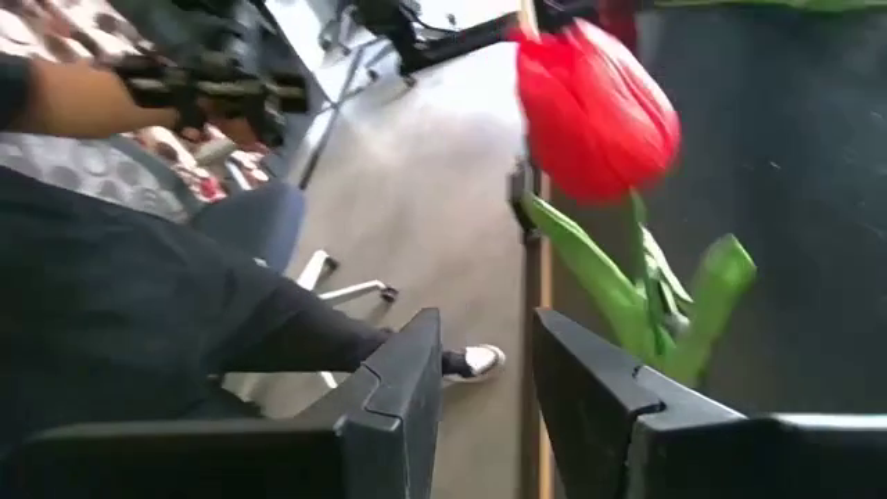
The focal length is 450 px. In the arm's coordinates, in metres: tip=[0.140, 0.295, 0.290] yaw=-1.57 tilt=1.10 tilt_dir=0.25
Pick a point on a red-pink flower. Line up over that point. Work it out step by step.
Red-pink flower: at (596, 111)
Going straight down, the gripper lands: below the picture
Error right in the picture: about 0.036 m
Error up in the picture: about 0.029 m
Picture right, in the arm's axes = (cos(yaw), sin(yaw)) = (cos(-1.57), sin(-1.57)) = (0.001, -1.000)
Picture up, in the arm's axes = (-sin(yaw), cos(yaw)) = (1.000, 0.001)
Move = error right * picture right + error up * picture up = 0.036 * (0.001, -1.000) + 0.029 * (1.000, 0.001) = (0.029, -0.036) m
New position = tip + move = (0.140, 0.295) + (0.029, -0.036) = (0.169, 0.259) m
Distance to move = sqrt(0.029^2 + (-0.036)^2) = 0.046 m
Lined up already (within 0.02 m)? 0.046 >= 0.02, so no
